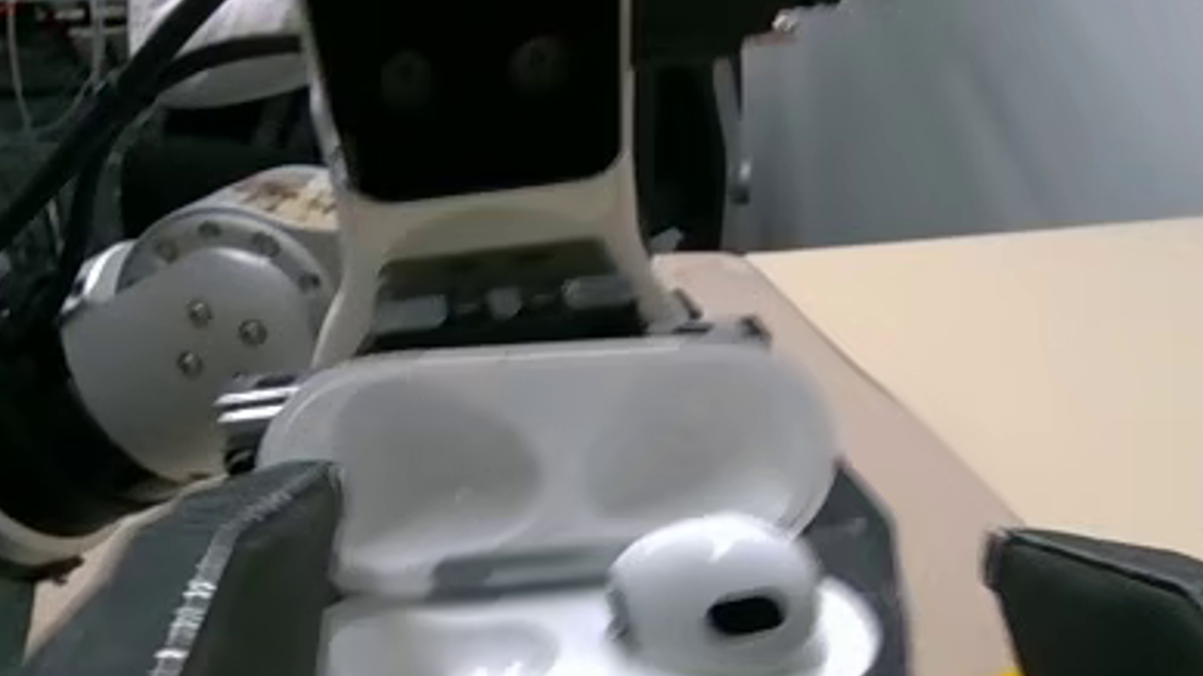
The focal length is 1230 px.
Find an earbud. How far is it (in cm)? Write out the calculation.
Position in the image: (717, 590)
Endpoints: (609, 596), (816, 596)
Size in pixels = 816 - 609 = 207 px
Physical size ≈ 1.8 cm
Depth = focal length * physical size / size in pixels = 1230 * 1.8 / 207 = 10.7 cm
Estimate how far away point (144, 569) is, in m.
0.075
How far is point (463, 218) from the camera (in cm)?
16.1
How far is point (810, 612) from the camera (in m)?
0.107
